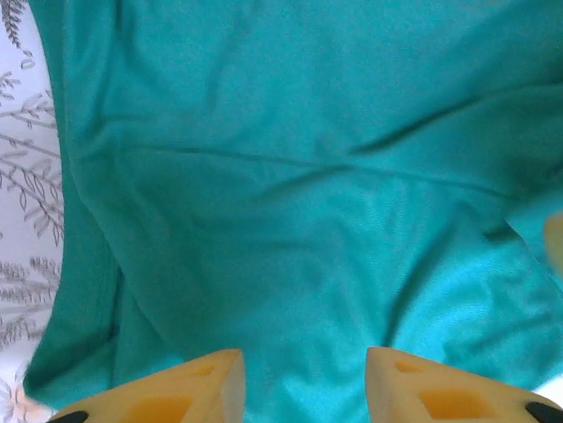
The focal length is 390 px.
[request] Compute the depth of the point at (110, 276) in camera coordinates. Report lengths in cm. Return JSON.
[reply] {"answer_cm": 14.9}
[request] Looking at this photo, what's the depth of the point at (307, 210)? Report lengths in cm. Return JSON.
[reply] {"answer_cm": 15.9}
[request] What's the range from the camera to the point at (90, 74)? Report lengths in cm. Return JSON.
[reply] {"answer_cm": 14.9}
